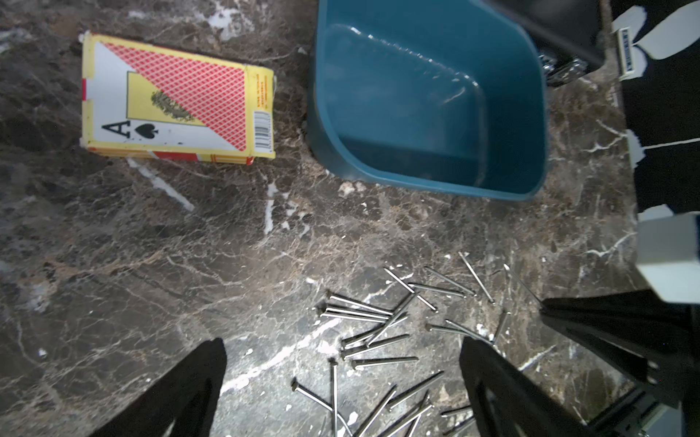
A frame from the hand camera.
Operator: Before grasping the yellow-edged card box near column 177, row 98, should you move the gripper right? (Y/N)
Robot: N
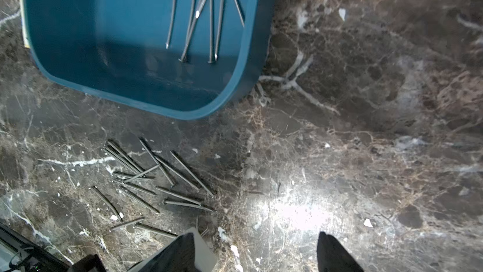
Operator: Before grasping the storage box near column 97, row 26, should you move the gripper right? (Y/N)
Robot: N
